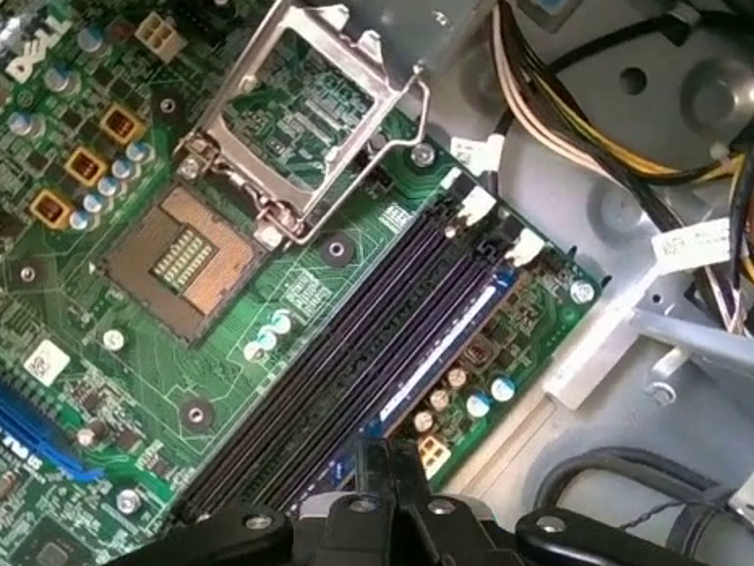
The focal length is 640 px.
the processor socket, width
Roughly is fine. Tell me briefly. roughly 40 millimetres
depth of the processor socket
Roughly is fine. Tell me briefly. Estimated at 217 millimetres.
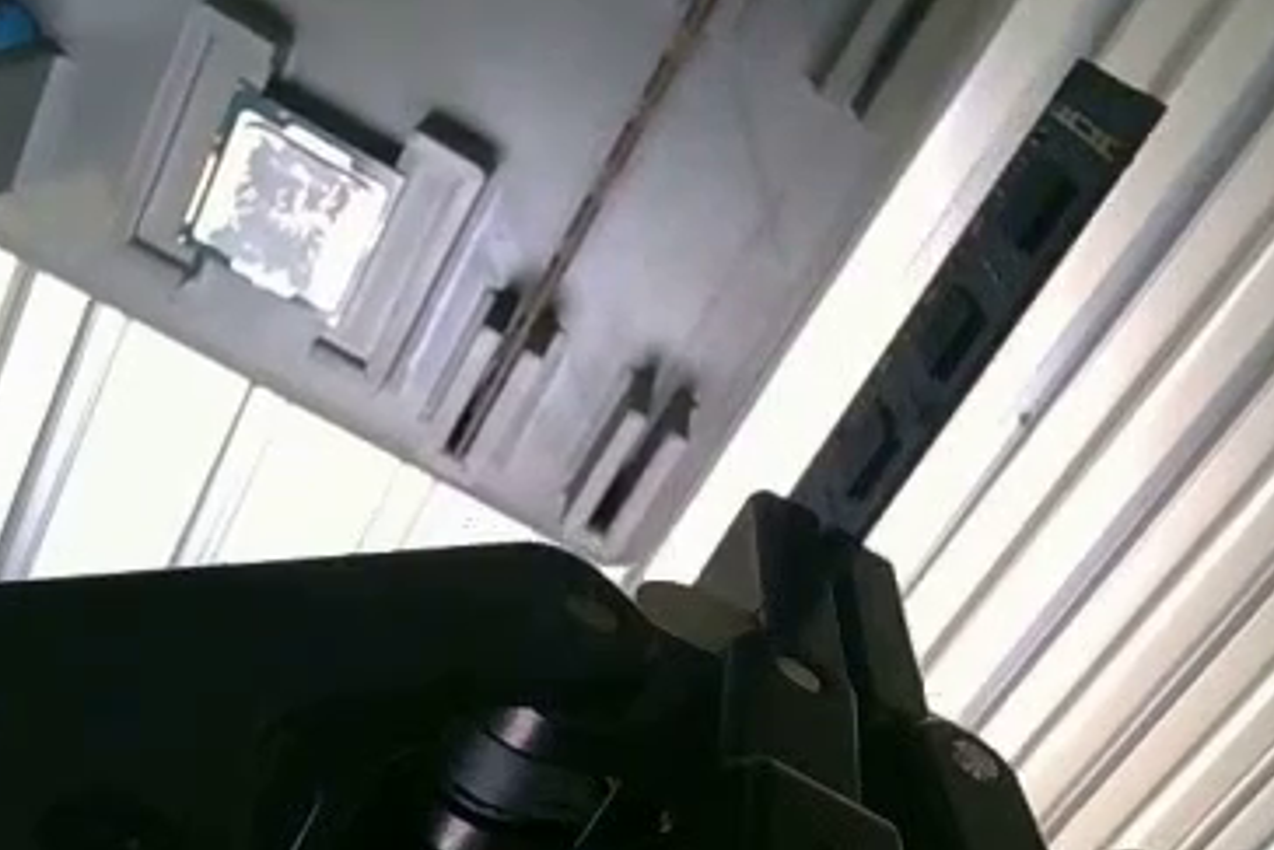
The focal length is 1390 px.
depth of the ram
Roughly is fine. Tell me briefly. Estimated at 141 millimetres.
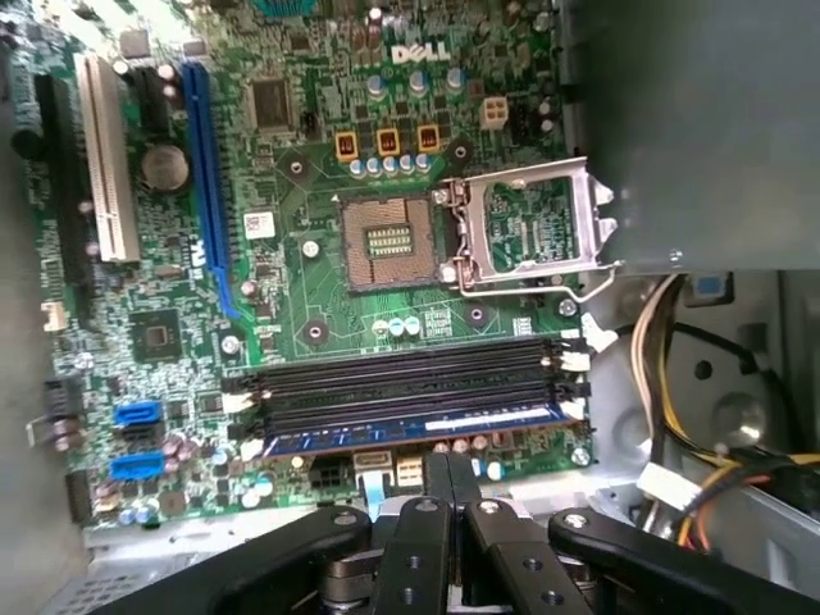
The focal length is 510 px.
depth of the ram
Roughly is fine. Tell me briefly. Estimated at 225 millimetres.
